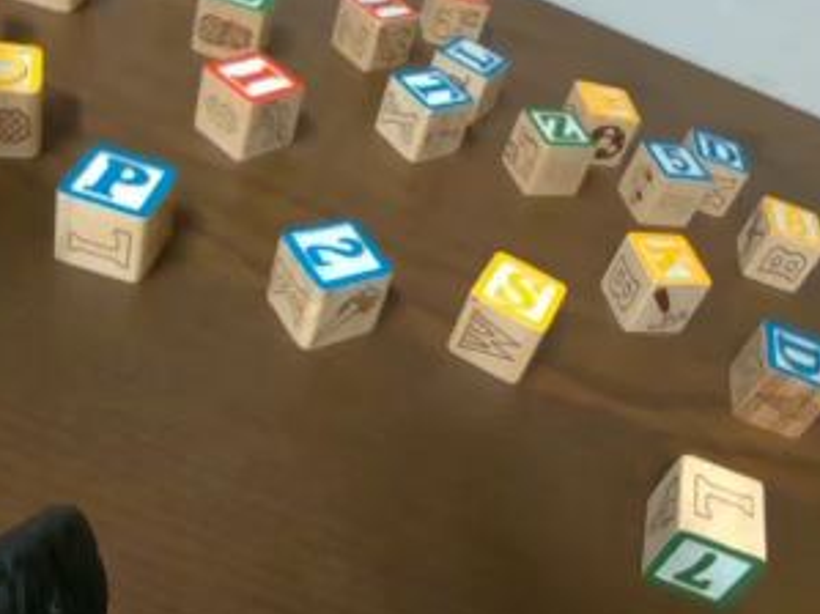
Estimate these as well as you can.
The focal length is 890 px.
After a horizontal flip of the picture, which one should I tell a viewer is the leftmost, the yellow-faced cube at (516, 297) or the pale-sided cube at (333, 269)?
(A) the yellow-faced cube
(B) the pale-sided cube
A
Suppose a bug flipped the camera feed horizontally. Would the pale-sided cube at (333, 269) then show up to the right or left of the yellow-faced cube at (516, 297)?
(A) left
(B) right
B
